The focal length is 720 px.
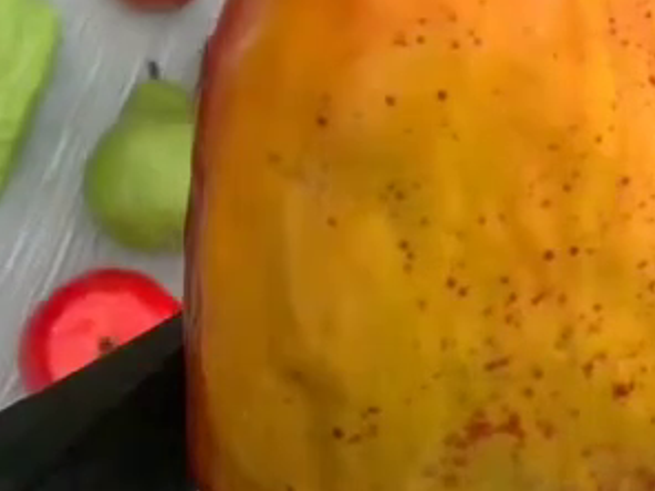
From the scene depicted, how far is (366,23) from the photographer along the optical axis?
0.218 feet

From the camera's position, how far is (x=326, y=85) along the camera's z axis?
2.65 inches

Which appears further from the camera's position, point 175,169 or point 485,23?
point 175,169

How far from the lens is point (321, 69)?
68 mm

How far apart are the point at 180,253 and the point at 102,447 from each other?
342 mm

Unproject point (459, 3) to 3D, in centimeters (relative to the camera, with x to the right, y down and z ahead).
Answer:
(1.2, -2.3, 6.6)

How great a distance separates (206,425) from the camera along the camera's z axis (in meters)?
0.076

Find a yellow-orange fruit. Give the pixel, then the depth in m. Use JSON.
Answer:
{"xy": [492, 226], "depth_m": 0.066}

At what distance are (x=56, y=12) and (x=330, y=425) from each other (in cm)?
35.6

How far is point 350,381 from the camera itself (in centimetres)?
6.8

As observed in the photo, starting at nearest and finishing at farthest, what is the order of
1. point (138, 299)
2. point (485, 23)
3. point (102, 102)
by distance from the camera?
point (485, 23), point (138, 299), point (102, 102)

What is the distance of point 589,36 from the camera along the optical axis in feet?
0.216

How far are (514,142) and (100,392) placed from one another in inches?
1.94

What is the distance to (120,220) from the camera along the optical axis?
0.360 m

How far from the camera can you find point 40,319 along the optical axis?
1.097 feet

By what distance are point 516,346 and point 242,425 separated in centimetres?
2.8

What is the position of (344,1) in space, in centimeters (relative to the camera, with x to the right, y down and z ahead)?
(0.2, -2.3, 6.8)

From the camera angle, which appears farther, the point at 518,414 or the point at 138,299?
the point at 138,299
